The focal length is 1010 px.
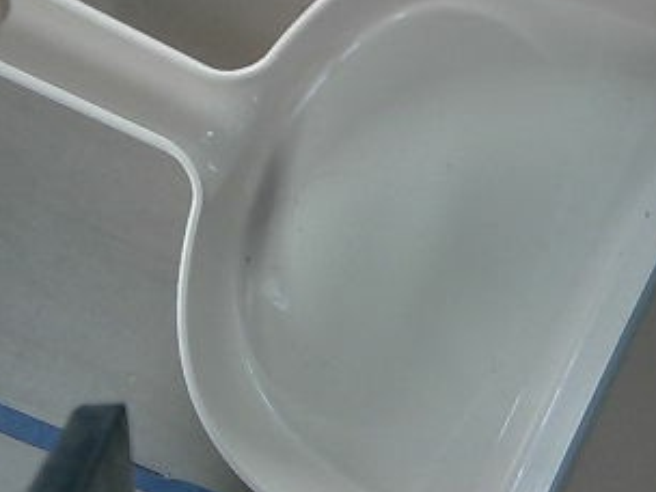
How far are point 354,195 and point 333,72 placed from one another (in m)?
0.047

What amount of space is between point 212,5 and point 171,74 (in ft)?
0.187

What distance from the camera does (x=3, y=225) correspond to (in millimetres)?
383

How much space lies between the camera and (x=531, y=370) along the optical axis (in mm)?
385

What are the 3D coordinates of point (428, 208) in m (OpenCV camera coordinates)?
(0.038, -0.014, 0.381)

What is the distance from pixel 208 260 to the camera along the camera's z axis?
38.0 cm

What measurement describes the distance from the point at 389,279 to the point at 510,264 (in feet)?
0.152

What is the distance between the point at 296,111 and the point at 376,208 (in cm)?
4.8

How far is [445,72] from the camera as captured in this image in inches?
14.87

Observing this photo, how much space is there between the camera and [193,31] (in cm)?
37.7

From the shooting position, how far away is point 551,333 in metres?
0.384

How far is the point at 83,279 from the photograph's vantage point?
38.4 centimetres

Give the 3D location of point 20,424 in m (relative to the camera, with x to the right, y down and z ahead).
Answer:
(-0.115, 0.066, 0.388)

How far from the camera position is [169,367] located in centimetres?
38.7

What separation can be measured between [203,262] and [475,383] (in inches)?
4.40

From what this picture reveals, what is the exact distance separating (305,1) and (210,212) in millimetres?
87

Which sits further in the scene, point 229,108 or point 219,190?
point 219,190

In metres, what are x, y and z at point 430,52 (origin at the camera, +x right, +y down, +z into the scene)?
(0.039, -0.073, 0.377)

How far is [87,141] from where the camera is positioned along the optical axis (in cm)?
38.0

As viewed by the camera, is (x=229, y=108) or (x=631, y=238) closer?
(x=229, y=108)
